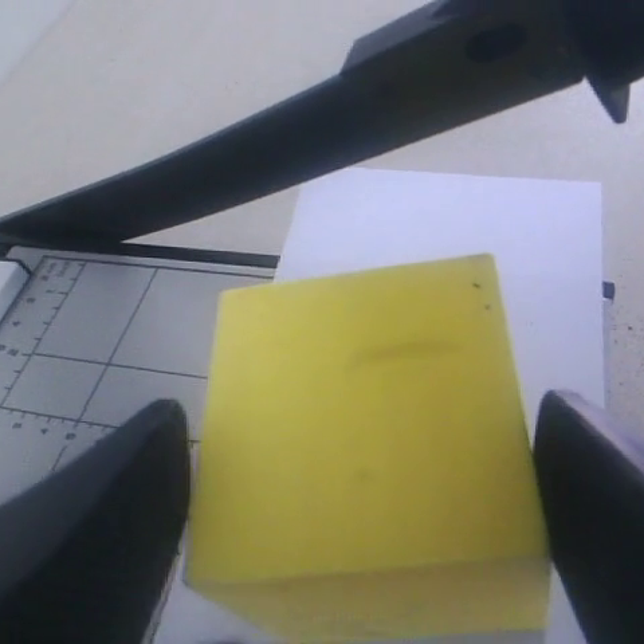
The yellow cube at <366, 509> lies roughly 1.1 cm from the fingertips.
